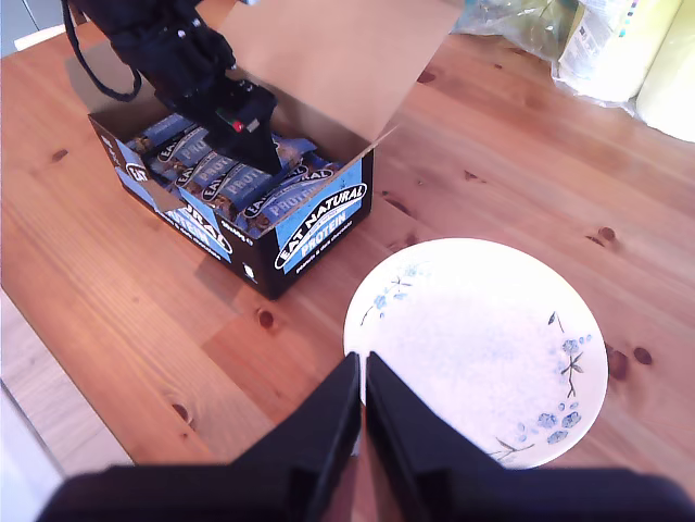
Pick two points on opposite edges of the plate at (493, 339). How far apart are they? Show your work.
Physical size ~ 19.2 cm
Edges: (358, 288), (602, 400)
Apparent size = sqrt((602 - 358)**2 + (400 - 288)**2) = 268 px
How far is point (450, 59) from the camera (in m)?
0.670
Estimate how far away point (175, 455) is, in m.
0.359
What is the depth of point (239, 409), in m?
0.378
